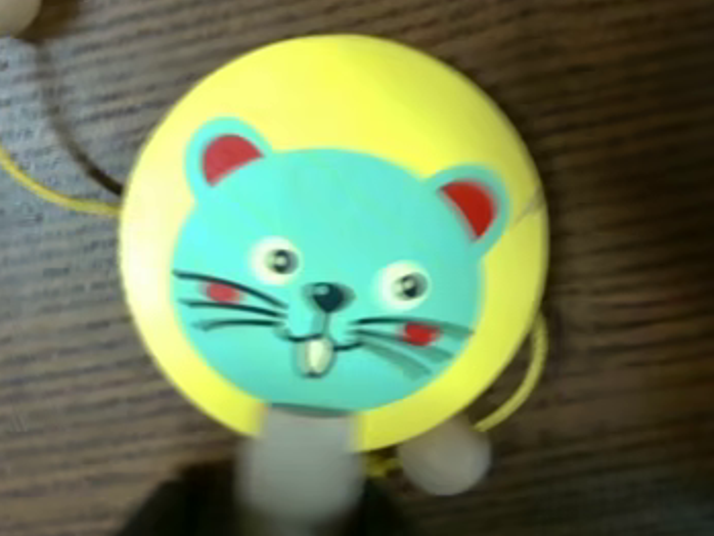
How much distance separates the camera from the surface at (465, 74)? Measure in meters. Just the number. 0.086
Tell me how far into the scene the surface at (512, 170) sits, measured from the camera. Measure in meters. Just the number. 0.081
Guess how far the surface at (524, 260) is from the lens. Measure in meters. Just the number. 0.083
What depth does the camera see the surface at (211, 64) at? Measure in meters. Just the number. 0.084
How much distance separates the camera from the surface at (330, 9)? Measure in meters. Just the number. 0.083
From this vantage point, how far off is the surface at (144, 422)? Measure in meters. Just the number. 0.095
